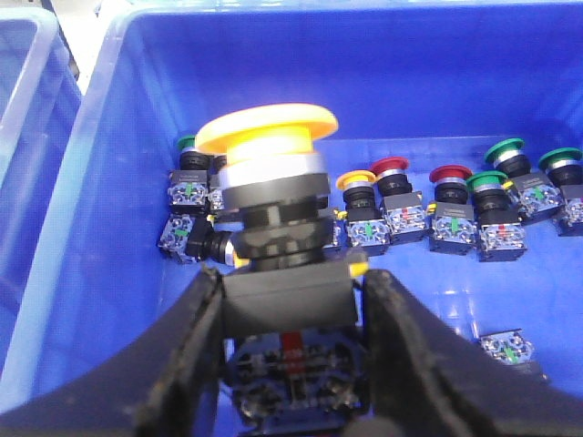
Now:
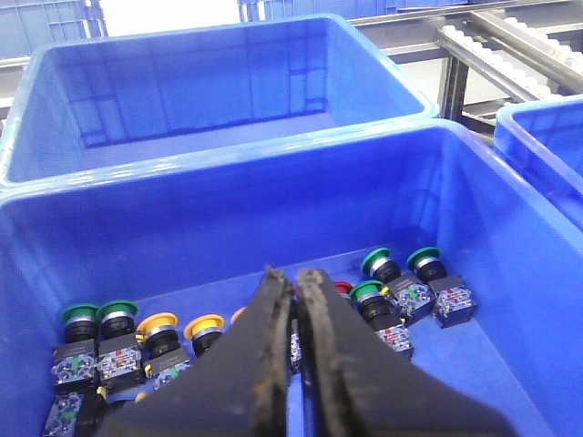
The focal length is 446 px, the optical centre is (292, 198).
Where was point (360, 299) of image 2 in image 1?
[477, 188]
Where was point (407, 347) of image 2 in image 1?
[519, 247]
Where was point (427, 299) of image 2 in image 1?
[555, 203]
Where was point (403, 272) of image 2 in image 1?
[532, 170]
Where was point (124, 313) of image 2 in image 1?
hidden
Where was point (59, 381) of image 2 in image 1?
[174, 201]
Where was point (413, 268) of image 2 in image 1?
[545, 167]
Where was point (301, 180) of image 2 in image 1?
[449, 43]
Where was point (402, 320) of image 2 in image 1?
[519, 219]
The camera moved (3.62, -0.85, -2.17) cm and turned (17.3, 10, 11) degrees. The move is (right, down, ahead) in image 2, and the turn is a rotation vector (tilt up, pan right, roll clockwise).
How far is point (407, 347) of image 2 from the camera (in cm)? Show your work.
Match in image 1: (519, 247)
Lens distortion: small
Without the rotation = (519, 247) rotated by (-17.3, -10, -11) degrees = (457, 344)
Shift in x = 457 - 407 = 50 px
Pixels from centre = 457 - 292 = 165 px
Depth = (focal length * move right - pixels from centre * move ahead) / shift = (446 * 3.62 - 165 * (-2.17)) / 50 = (1614.52 - (-358.05)) / 50 = 1972.57 / 50 = 39.5 cm
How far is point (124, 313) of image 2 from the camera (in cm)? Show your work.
Match in image 1: hidden, so can't triangulate
Depth ≈ 42.9 cm
